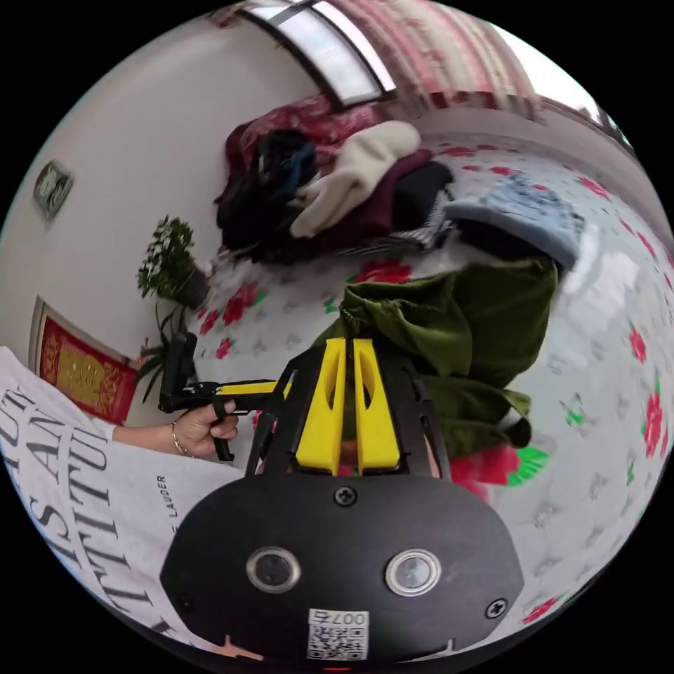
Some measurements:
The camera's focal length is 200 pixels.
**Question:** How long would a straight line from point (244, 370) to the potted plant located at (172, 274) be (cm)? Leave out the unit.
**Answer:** 67.0

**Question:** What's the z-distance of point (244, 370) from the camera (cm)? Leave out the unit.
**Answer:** 46.8

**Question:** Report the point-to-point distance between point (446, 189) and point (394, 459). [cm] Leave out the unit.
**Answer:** 64.7

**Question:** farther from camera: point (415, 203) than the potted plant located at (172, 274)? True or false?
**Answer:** false

